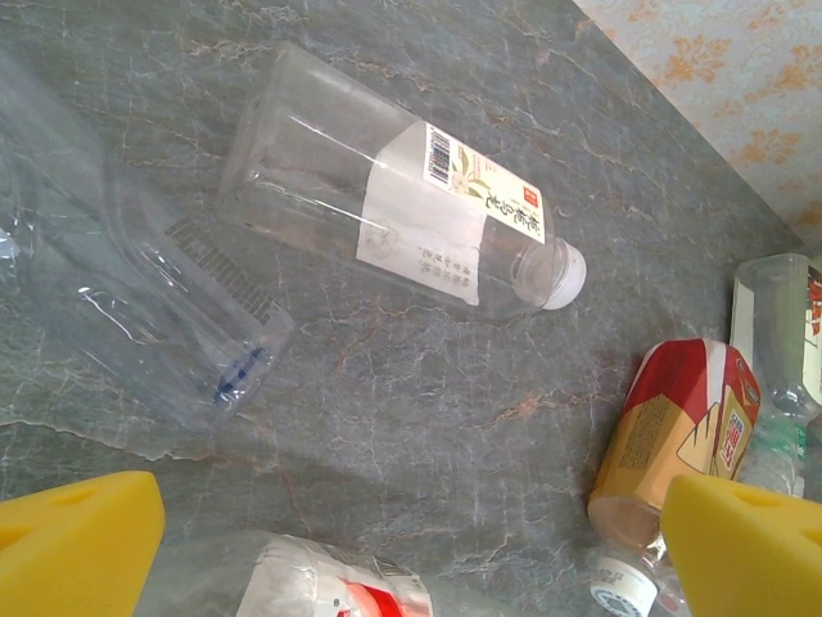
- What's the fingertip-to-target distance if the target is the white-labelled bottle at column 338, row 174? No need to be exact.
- 14 cm
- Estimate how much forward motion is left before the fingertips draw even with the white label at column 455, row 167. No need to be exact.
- 17 cm
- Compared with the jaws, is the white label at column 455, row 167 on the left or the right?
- right
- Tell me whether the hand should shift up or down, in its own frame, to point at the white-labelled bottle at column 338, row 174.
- up
